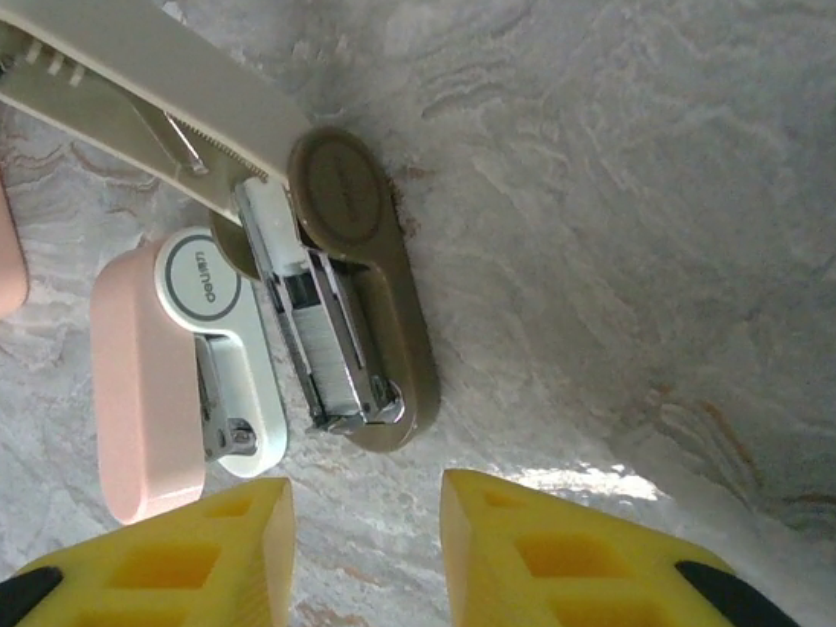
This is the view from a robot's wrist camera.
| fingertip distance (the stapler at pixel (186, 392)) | 60mm |
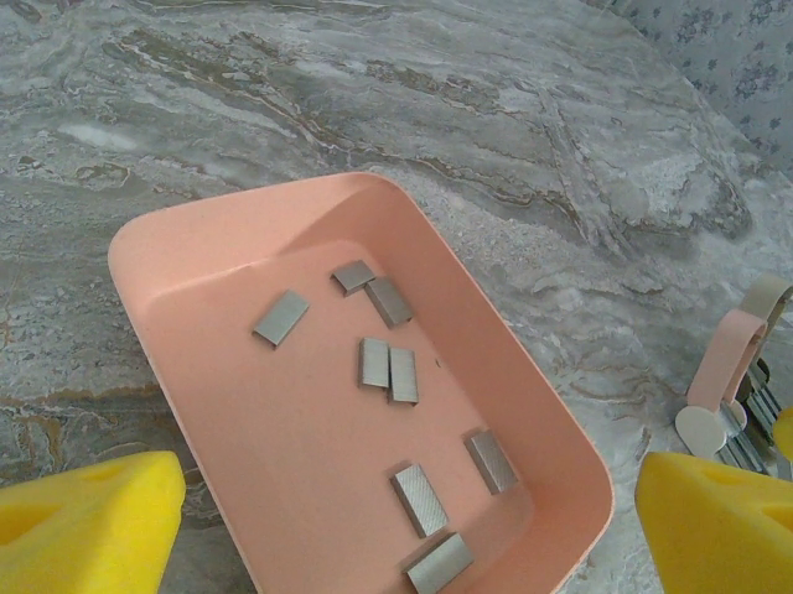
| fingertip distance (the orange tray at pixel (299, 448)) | 111mm |
